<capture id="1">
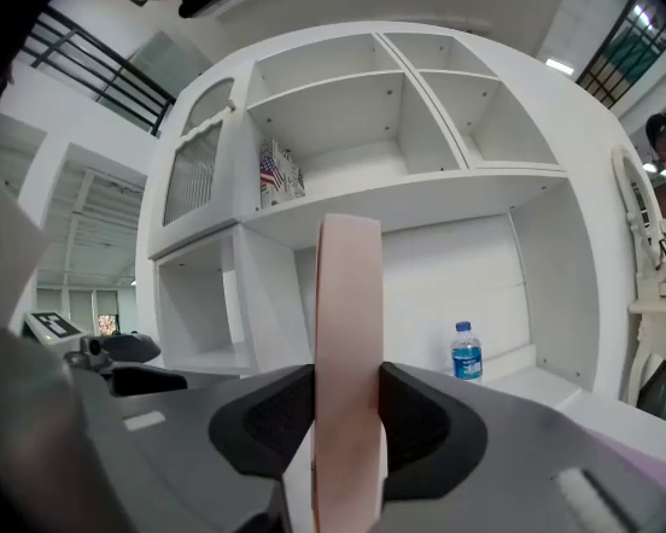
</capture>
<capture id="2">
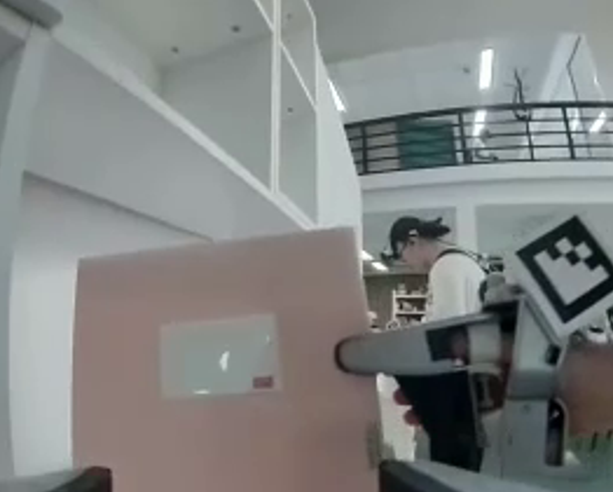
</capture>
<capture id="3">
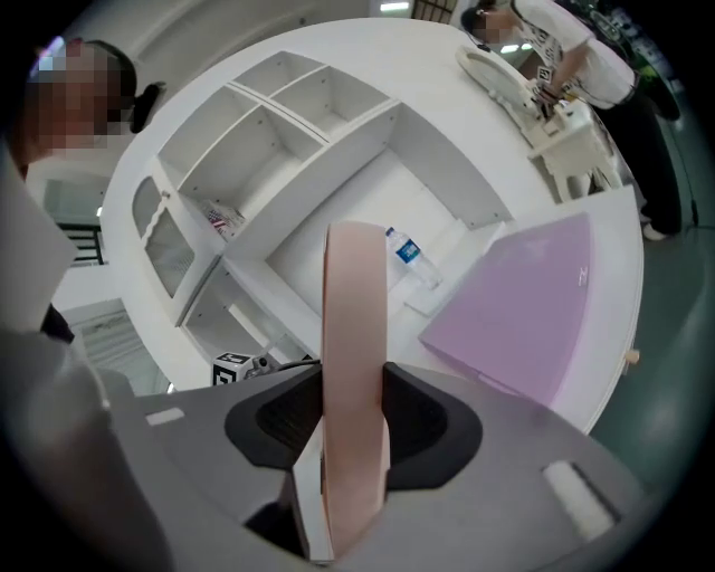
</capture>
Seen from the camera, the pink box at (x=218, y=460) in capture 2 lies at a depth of 0.225m.
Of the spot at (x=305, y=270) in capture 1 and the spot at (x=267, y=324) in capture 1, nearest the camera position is the spot at (x=267, y=324) in capture 1.
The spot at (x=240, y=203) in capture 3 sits 0.590m from the camera.
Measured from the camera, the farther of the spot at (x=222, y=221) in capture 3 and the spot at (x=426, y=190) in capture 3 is the spot at (x=426, y=190) in capture 3.
